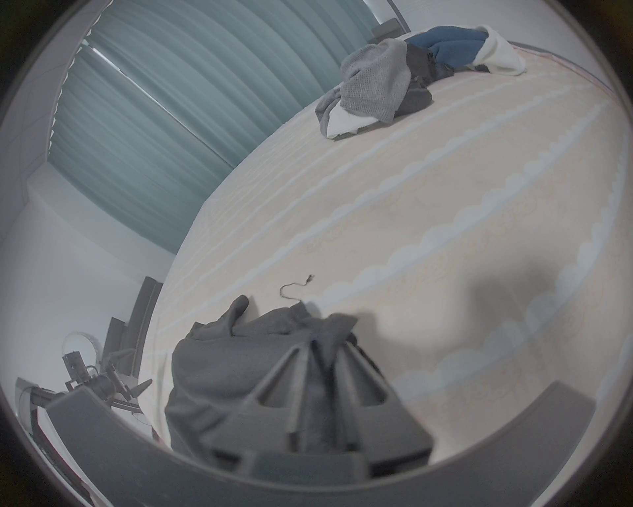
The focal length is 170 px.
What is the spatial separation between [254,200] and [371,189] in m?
0.285

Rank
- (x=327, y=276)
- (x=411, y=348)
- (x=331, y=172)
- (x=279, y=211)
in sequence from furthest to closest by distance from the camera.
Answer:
(x=279, y=211) → (x=331, y=172) → (x=327, y=276) → (x=411, y=348)

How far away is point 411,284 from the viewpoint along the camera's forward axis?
0.102m

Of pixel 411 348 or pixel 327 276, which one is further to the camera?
pixel 327 276

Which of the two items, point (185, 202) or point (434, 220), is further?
point (185, 202)

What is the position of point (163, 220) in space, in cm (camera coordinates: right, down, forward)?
(-181.5, -39.6, 159.4)

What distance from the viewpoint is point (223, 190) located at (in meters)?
0.830

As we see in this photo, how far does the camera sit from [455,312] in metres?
0.078

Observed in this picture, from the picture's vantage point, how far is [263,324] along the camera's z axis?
13.6cm

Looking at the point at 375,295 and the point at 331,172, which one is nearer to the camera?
the point at 375,295

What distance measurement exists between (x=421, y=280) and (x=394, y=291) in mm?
19

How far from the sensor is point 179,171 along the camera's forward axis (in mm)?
1255

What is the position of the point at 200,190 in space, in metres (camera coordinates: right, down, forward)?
(-1.157, -0.632, 1.452)

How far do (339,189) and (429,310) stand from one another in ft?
0.516

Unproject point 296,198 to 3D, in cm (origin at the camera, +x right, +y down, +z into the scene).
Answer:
(-2.9, -8.1, 24.6)

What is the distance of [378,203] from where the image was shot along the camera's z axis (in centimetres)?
15.0

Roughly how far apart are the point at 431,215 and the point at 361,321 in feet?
0.309

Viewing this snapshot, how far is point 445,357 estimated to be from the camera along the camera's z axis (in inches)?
2.75

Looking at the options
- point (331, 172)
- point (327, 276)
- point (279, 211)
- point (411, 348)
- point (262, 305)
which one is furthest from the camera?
point (279, 211)

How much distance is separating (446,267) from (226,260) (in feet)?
1.058

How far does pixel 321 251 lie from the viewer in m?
0.164

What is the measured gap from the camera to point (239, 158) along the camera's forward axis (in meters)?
1.316

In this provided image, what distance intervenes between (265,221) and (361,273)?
0.635 ft
